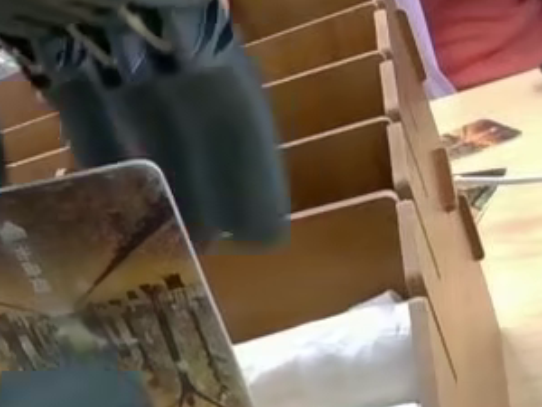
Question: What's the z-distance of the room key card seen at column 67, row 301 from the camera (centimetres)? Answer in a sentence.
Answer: The z-distance from the camera to the room key card seen at column 67, row 301 is 12.1 cm.

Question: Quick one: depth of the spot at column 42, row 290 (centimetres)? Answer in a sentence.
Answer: The distance from the camera to the spot at column 42, row 290 is 12.1 cm.

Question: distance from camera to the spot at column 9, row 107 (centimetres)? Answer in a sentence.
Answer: The camera sees the spot at column 9, row 107 at a depth of 26.5 cm.

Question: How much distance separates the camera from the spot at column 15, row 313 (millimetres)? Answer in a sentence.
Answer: In this image, the depth of the spot at column 15, row 313 is roughly 124 mm.

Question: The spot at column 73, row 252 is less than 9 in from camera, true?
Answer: yep

